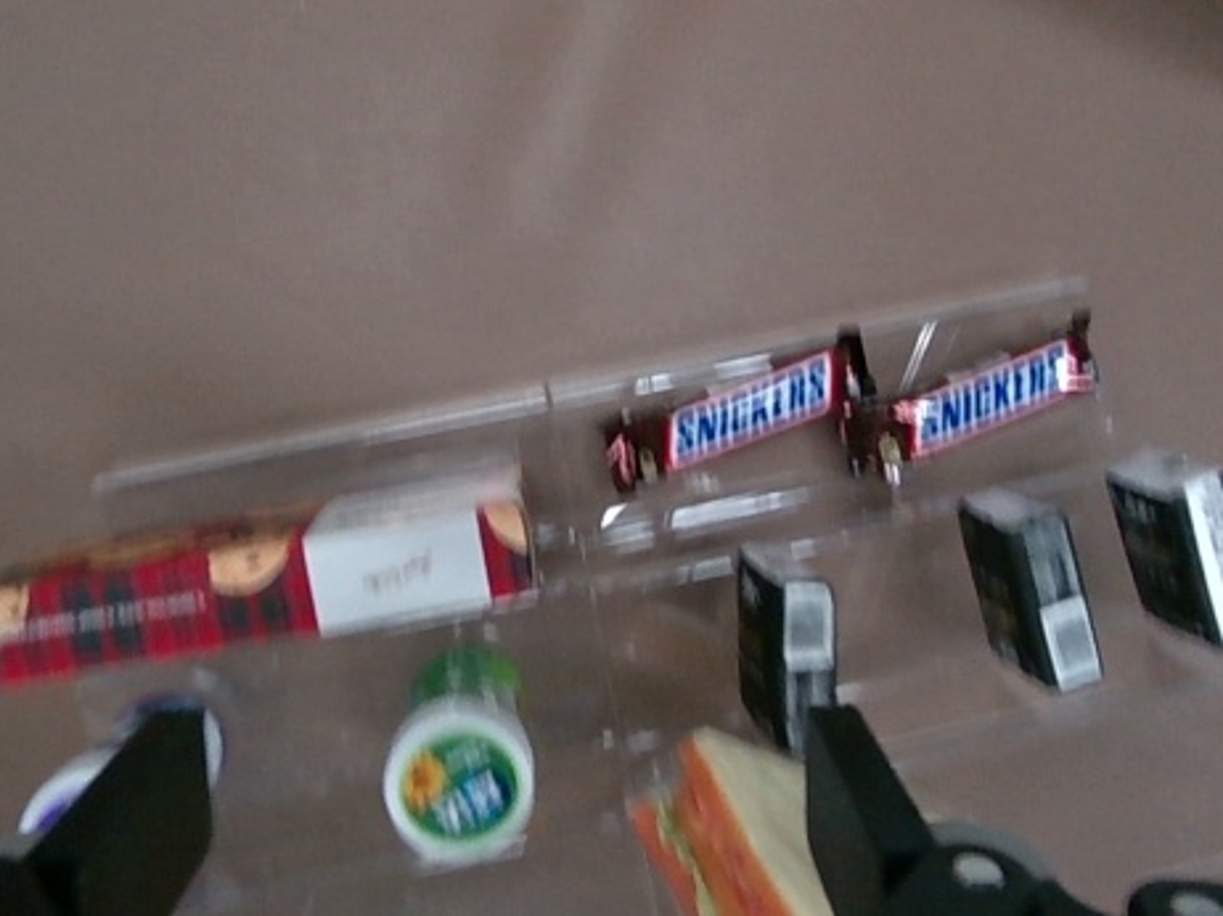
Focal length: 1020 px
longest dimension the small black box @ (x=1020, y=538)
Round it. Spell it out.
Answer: Eight centimetres.
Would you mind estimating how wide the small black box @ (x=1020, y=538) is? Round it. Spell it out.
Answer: Four centimetres.
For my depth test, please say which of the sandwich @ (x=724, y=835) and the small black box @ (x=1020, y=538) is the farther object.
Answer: The small black box.
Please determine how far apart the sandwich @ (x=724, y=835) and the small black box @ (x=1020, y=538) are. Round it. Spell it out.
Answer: Seventeen centimetres.
